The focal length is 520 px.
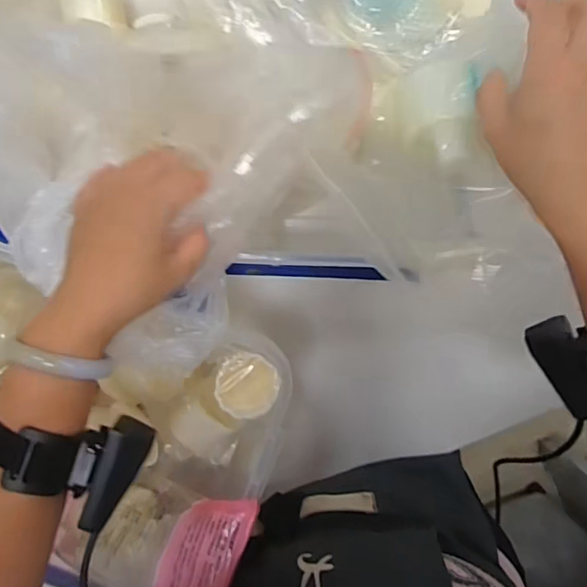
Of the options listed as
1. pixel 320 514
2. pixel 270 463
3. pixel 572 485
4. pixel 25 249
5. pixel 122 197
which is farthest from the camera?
pixel 572 485

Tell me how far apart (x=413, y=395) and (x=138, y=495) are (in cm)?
30.8

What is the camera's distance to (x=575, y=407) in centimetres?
38.7

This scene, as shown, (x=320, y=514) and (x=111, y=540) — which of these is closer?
(x=111, y=540)

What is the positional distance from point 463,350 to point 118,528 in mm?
385

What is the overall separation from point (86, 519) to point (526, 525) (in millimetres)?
1366

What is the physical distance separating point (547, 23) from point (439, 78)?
12.6 centimetres

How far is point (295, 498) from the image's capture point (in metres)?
0.503

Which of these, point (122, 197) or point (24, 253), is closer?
point (122, 197)

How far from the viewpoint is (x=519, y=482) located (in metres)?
1.507

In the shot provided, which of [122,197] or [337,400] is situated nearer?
[122,197]

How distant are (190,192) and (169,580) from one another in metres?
0.300

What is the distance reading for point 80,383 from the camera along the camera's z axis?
31.9cm

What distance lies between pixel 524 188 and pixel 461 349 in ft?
0.866

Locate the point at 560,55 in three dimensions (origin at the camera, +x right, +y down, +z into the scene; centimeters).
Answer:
(15.8, -14.1, 31.5)

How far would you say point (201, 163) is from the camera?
361 millimetres

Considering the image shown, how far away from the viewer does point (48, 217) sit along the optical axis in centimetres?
36.1

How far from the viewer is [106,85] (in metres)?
0.366

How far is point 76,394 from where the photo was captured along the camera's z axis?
31.7 cm

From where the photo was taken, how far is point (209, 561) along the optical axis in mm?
396

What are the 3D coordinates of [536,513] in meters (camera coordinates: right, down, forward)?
(0.650, 0.590, 1.424)

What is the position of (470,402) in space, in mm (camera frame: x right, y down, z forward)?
(192, 119, 575)

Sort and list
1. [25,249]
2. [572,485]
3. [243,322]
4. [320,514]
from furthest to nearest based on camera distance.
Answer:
[572,485] → [243,322] → [320,514] → [25,249]
